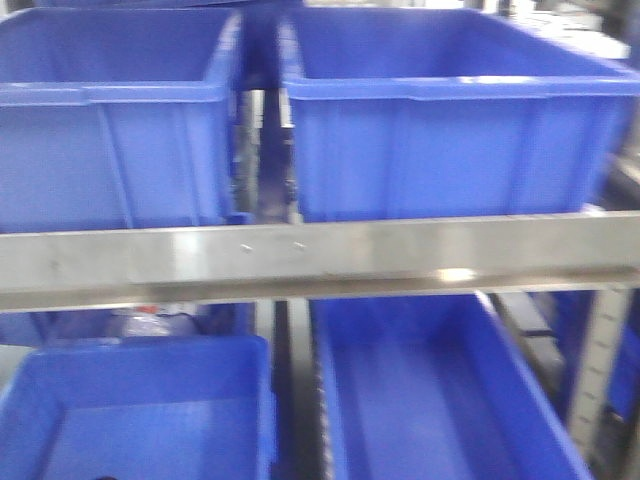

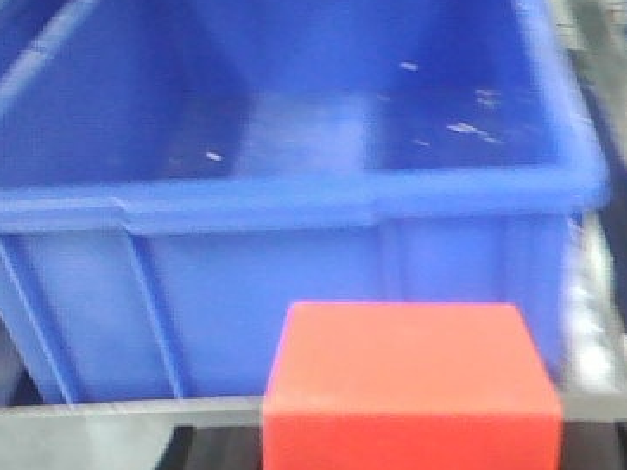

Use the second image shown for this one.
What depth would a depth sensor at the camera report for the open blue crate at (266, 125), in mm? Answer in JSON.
{"value_mm": 874}
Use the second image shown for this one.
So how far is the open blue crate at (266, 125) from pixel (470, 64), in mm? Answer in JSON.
{"value_mm": 225}
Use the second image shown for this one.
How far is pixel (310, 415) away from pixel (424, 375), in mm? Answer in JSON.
{"value_mm": 19}
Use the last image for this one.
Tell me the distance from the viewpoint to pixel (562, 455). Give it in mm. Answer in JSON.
{"value_mm": 115}
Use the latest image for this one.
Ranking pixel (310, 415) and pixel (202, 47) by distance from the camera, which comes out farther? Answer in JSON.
{"value": "pixel (202, 47)"}
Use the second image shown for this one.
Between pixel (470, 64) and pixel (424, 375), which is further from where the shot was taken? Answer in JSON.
{"value": "pixel (470, 64)"}
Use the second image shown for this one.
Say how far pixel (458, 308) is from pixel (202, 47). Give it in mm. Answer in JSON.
{"value_mm": 803}
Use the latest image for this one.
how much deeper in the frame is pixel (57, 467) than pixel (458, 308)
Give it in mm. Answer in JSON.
{"value_mm": 403}
